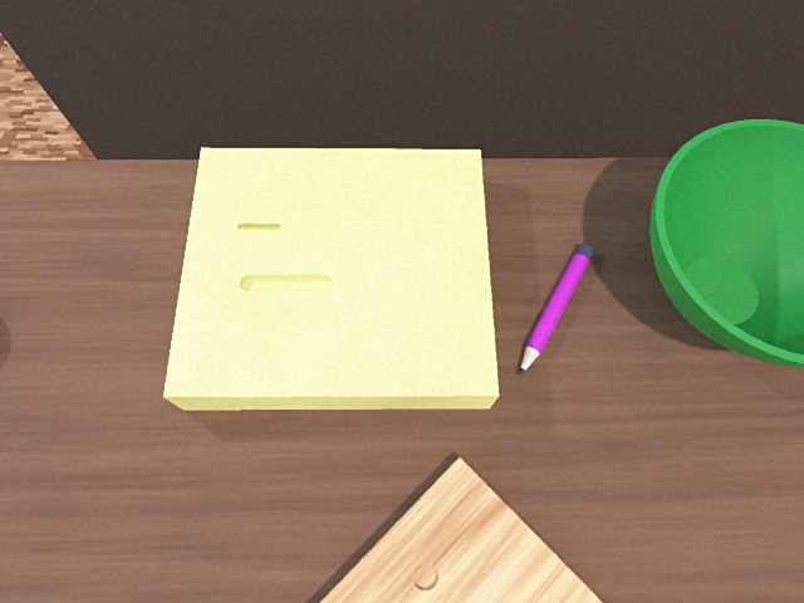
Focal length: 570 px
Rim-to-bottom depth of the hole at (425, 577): 0.4 cm
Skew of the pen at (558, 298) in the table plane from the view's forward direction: 28°
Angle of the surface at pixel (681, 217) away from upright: 36°
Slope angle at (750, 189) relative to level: 58°
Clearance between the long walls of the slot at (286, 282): 1.0 cm
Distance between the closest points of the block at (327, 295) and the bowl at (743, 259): 8.4 cm
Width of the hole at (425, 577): 1.2 cm
